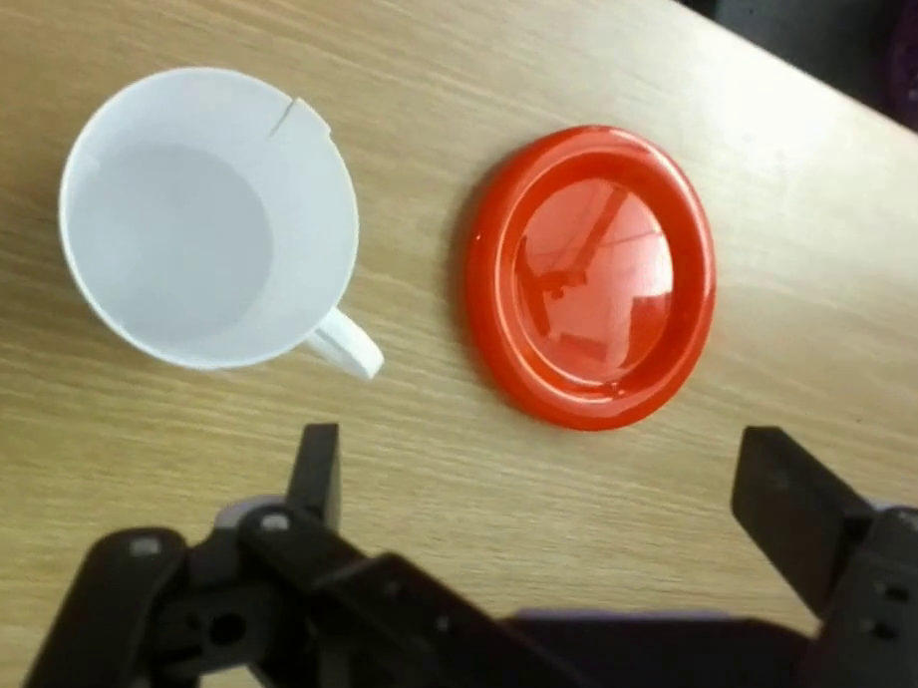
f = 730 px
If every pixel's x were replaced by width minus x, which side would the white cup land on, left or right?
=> Right.
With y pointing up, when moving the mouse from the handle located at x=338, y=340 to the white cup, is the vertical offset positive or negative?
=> Positive.
